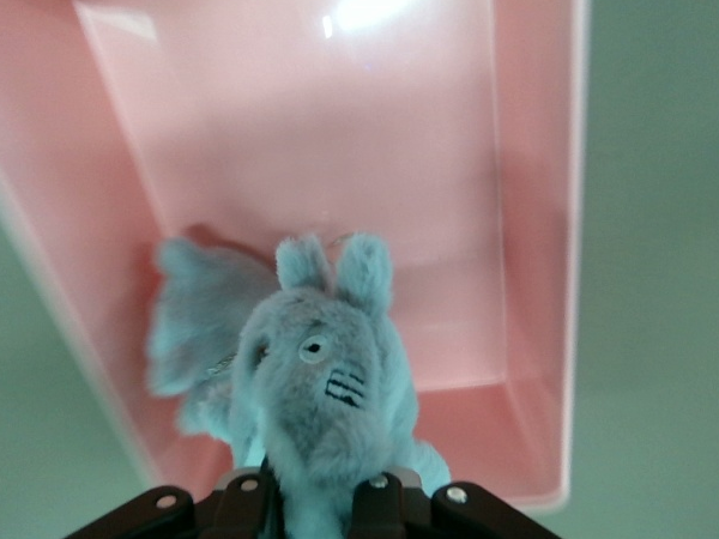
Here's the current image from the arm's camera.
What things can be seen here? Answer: A pink plastic bin, fuzzy blue-grey plush with a keyring, and a black gripper on a green surface.
Depth comparison between the spot at (192, 344) and the spot at (718, 316): which is farther? Answer: the spot at (718, 316)
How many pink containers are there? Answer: Just one.
Which is nearest the camera out of the spot at (36, 338) and the spot at (605, 94)? Answer: the spot at (605, 94)
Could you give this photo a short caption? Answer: A robot gripper reaches for a fluffy blue-grey plush in a pink bin.
Is the point at (327, 381) set back farther from the camera than the spot at (30, 149)? (Y/N) Answer: N
